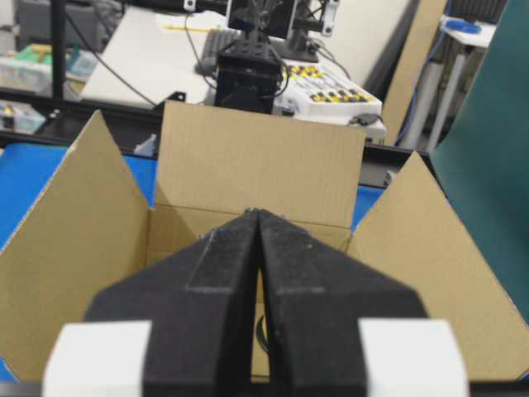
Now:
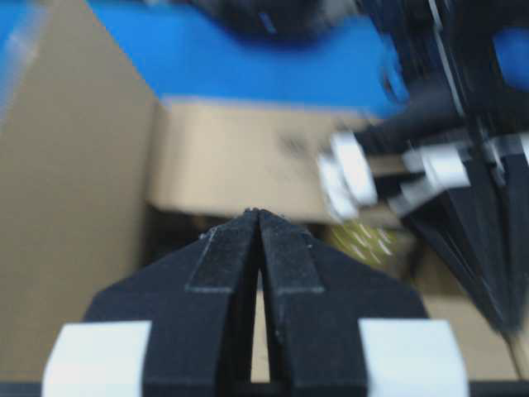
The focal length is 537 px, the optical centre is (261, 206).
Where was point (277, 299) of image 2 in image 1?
on the gripper
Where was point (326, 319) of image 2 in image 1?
on the gripper
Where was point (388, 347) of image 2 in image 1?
on the gripper
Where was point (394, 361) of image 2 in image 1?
on the gripper
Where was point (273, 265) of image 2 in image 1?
on the gripper
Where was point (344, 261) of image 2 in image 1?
on the gripper
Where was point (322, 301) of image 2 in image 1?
on the gripper
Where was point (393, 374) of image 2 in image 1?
on the gripper
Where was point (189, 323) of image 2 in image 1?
on the gripper
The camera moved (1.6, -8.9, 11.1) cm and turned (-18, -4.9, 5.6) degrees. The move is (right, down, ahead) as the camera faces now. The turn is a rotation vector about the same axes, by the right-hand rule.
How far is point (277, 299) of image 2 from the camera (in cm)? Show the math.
Match in image 1: it moves with the camera, so can't triangulate
Estimated depth: about 9.4 cm
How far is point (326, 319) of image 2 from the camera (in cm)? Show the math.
Match in image 1: it moves with the camera, so can't triangulate
Estimated depth: about 8.6 cm
